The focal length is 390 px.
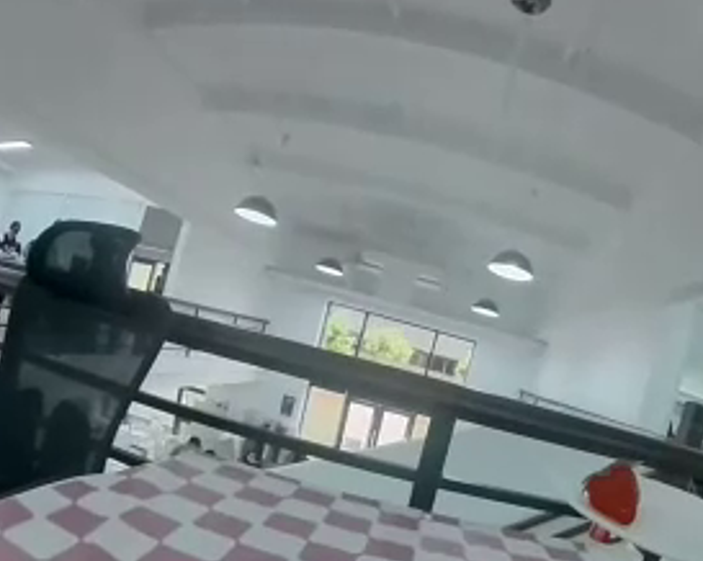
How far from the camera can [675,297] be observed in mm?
2753

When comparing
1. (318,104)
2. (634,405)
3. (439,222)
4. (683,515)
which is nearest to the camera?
(683,515)

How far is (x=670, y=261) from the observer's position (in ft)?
9.394

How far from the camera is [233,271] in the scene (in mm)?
7010

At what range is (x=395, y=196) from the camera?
5723 millimetres

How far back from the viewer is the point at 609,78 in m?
3.001

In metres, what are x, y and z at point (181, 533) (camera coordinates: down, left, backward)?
(0.359, 0.291, -0.536)

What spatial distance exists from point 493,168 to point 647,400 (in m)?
3.237

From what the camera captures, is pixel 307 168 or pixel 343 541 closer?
pixel 343 541

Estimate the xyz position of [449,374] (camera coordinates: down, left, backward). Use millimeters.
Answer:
(1480, -1537, -6102)

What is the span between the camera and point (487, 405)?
0.858 meters

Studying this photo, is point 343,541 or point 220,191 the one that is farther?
point 220,191

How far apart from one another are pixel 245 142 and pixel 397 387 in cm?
560.3

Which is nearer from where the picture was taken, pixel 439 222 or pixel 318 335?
pixel 439 222

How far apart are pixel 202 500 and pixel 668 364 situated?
156.08 inches

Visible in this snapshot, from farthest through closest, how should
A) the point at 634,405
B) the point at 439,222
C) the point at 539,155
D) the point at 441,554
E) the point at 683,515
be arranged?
the point at 439,222
the point at 539,155
the point at 634,405
the point at 441,554
the point at 683,515

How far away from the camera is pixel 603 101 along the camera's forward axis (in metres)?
3.211

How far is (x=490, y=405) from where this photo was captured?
2.813ft

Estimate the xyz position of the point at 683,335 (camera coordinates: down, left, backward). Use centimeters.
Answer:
(32.2, -313.9, -287.3)

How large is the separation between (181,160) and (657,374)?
655.1cm

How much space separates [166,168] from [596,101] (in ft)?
17.468

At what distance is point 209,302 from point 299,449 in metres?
5.951

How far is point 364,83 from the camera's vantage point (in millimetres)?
4438
